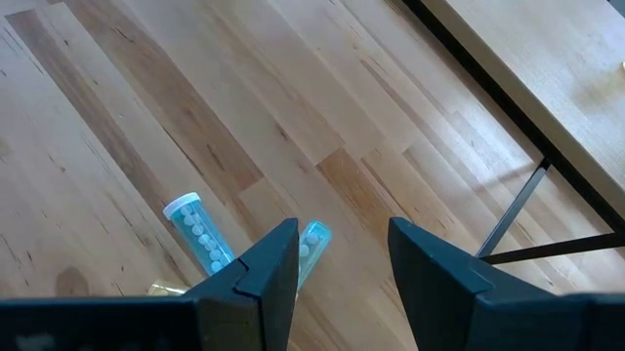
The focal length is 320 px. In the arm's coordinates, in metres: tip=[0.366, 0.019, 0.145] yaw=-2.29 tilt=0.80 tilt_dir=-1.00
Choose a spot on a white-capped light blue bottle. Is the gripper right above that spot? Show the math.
White-capped light blue bottle: at (186, 213)
Where the gripper would land: (277, 274)
Gap right in the image ≈ -0.071 m
Gap up in the image ≈ 0.039 m
Image right, in the arm's axes = (cos(yaw), sin(yaw)) = (cos(-2.29), sin(-2.29)) = (-0.659, -0.752)
Image up, in the arm's axes = (-sin(yaw), cos(yaw)) = (0.752, -0.659)
Move = gap right × image right + gap up × image up = -0.071 × (-0.659, -0.752) + 0.039 × (0.752, -0.659) = (0.076, 0.028) m
Goal = tip + move = (0.366, 0.019) + (0.076, 0.028) = (0.442, 0.047) m
Length of the move = √(0.076² + 0.028²) = 0.081 m
Lined up (within 0.02 m)? 0.081 ≥ 0.02, so no
